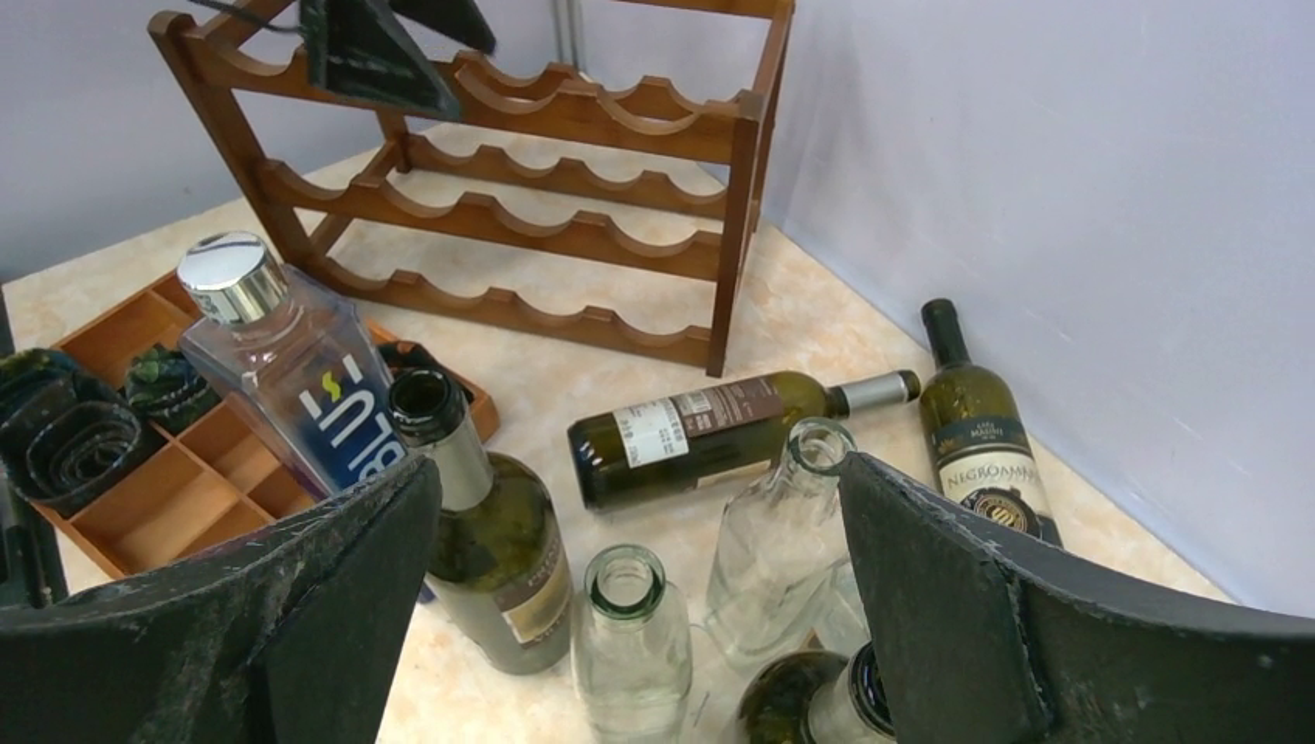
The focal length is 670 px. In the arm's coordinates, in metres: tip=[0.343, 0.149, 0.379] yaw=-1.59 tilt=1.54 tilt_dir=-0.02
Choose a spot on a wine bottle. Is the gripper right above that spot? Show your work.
Wine bottle: pixel (979, 448)
Going straight down, the gripper lands at: (628, 661)
Error right in the picture ≈ 0.256 m
Error up in the picture ≈ 0.189 m
Picture right, in the arm's axes = (cos(yaw), sin(yaw)) = (cos(-1.59), sin(-1.59)) = (-0.019, -1.000)
Picture up, in the arm's axes = (-sin(yaw), cos(yaw)) = (1.000, -0.019)
Move = error right × picture right + error up × picture up = 0.256 × (-0.019, -1.000) + 0.189 × (1.000, -0.019) = (0.184, -0.260) m
Target = tip + move = (0.343, 0.149) + (0.184, -0.260) = (0.527, -0.111) m
Length of the move = √(0.184² + (-0.260)²) = 0.319 m
Lined up (within 0.02 m)? 0.319 ≥ 0.02, so no
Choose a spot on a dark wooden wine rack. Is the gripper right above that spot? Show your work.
Dark wooden wine rack: pixel (600, 112)
Going straight down, the gripper lands at: (628, 661)
Error right in the picture ≈ -0.027 m
Error up in the picture ≈ 0.331 m
Picture right, in the arm's axes = (cos(yaw), sin(yaw)) = (cos(-1.59), sin(-1.59)) = (-0.019, -1.000)
Picture up, in the arm's axes = (-sin(yaw), cos(yaw)) = (1.000, -0.019)
Move = error right × picture right + error up × picture up = -0.027 × (-0.019, -1.000) + 0.331 × (1.000, -0.019) = (0.332, 0.021) m
Target = tip + move = (0.343, 0.149) + (0.332, 0.021) = (0.675, 0.170) m
Length of the move = √(0.332² + 0.021²) = 0.333 m
Lined up (within 0.02 m)? 0.333 ≥ 0.02, so no
